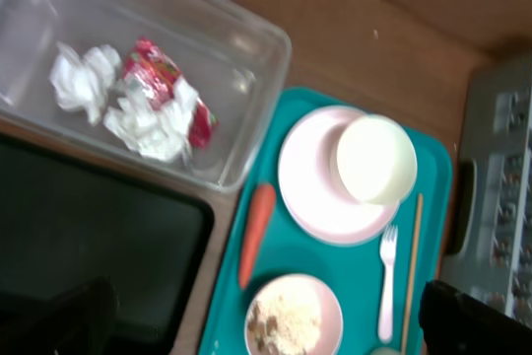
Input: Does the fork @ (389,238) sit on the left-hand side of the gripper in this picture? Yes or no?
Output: no
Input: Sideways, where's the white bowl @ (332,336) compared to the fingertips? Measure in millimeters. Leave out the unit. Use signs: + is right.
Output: 79
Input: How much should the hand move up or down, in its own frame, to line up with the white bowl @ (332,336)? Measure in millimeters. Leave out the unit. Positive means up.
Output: -276
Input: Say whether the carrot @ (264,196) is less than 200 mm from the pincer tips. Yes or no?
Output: no
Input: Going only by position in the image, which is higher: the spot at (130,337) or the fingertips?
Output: the fingertips
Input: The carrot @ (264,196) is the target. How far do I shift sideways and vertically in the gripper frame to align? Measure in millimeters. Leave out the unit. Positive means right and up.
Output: [-6, -123]
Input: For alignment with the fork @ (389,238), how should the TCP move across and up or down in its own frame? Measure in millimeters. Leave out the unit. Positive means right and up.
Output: [174, -207]
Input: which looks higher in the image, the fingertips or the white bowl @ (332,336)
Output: the fingertips
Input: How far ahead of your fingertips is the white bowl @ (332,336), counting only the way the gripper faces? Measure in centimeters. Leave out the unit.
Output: 19.6
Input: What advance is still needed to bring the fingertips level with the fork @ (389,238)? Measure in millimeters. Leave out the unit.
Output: 305
